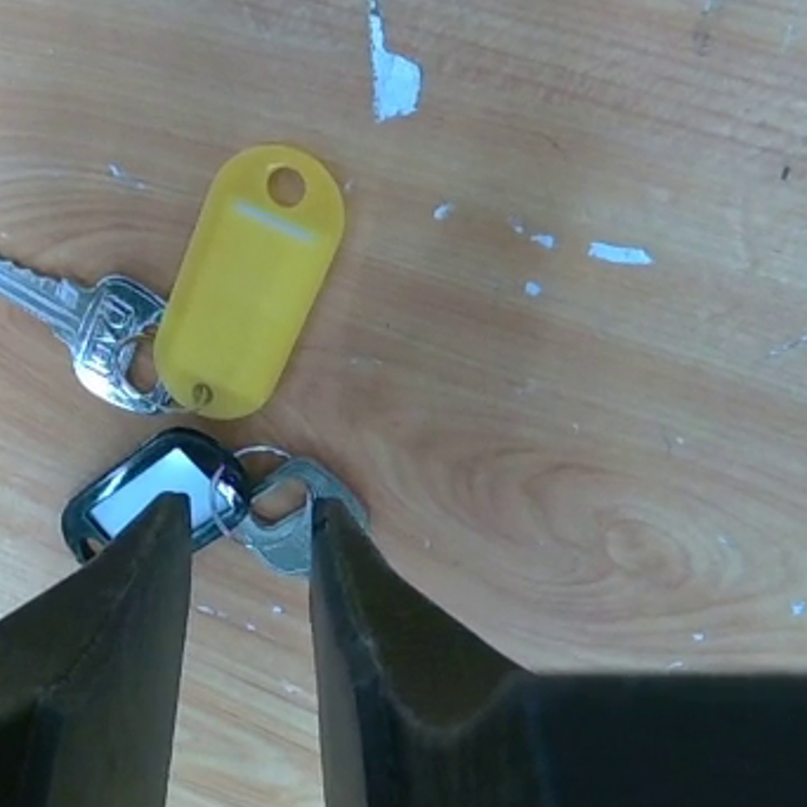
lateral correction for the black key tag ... left
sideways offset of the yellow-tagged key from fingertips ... right 3 mm
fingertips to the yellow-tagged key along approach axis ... 31 mm
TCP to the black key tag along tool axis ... 16 mm
